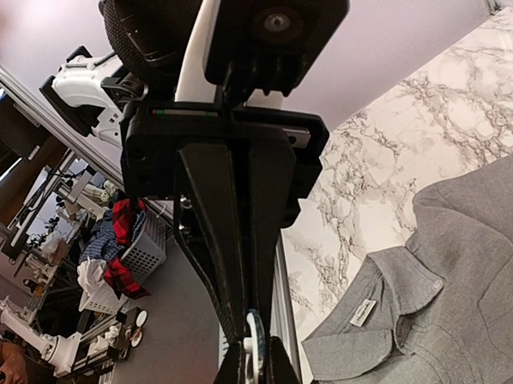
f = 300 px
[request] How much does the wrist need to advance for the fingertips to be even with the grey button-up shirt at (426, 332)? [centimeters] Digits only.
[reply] 4.9
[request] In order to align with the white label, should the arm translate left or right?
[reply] right
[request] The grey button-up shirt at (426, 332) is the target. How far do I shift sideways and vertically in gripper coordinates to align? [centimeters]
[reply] right: 12.4 / down: 6.6
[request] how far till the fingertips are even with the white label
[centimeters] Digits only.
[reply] 14.4
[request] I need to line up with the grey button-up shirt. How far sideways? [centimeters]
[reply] right: 12.4
